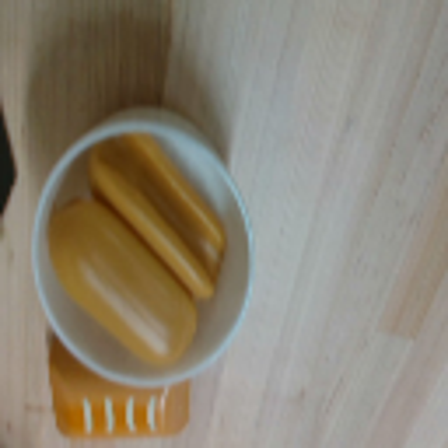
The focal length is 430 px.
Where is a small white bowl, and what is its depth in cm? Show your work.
Position in the image: (218, 316)
Edge pixels: (33, 248), (250, 248)
Apparent size = 250 - 33 = 217 px
Real size ~ 11.2 cm
Depth = focal length * real size / apparent size = 430 * 11.2 / 217 = 22.2 cm
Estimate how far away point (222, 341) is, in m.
0.239
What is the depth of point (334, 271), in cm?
28.7
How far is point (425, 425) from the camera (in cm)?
34.2
